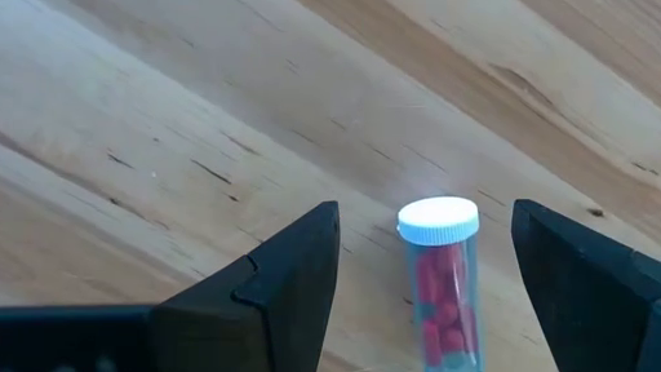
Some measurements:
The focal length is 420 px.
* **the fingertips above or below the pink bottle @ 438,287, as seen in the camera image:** above
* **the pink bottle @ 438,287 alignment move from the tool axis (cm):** right by 0.3, down by 3.0
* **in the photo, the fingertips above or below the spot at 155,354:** above
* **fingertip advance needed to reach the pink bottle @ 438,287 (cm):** 0.8
